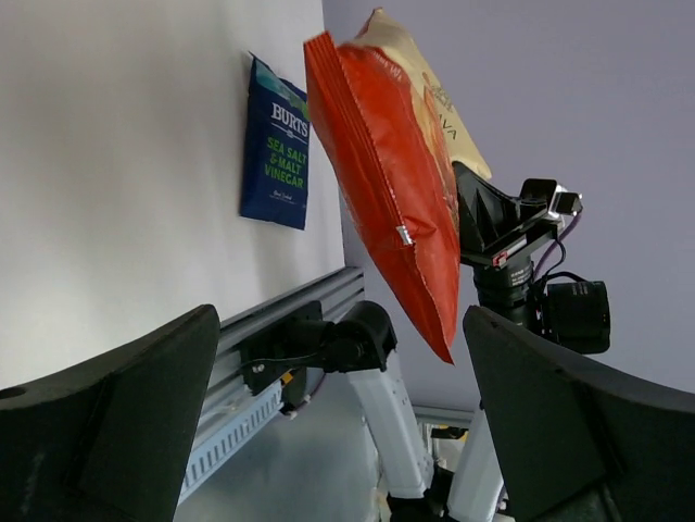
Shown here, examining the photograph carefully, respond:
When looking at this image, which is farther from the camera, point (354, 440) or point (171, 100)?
point (354, 440)

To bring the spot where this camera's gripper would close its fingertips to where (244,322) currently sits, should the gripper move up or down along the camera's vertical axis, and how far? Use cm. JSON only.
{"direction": "down", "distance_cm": 4.8}

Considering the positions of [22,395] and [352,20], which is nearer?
[22,395]

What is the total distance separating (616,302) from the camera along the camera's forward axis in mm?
700

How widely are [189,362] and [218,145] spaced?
386 millimetres

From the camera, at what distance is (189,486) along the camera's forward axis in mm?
411

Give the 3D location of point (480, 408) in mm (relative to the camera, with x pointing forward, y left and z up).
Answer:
(489, -152, -166)

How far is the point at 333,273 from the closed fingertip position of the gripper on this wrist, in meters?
0.601

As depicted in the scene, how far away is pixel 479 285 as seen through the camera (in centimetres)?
42.7

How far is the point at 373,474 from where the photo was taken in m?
0.908

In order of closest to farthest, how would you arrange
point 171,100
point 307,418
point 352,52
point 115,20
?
point 352,52 < point 115,20 < point 171,100 < point 307,418

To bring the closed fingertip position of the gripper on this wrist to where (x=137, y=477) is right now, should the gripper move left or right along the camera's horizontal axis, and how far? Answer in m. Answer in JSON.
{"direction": "left", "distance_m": 0.045}

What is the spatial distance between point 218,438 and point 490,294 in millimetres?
323

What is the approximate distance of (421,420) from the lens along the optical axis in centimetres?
84.8

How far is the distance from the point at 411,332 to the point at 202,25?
62.5cm

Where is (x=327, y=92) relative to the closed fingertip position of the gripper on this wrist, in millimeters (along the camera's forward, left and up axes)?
(39, 8, 96)

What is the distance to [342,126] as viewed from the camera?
0.639 feet

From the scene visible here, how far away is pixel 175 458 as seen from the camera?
113 millimetres

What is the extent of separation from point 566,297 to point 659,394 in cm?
36.4

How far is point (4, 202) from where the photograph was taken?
0.269 meters

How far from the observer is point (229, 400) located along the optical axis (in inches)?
18.47

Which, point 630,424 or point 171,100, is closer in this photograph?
point 630,424

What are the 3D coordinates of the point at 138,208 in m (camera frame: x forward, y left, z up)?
(0.363, 0.182, 0.049)

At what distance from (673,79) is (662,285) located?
31.0cm

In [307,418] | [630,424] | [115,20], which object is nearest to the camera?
[630,424]

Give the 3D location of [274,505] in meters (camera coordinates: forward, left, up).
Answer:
(0.554, 0.099, -0.316)

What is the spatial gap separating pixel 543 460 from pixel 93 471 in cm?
9.2
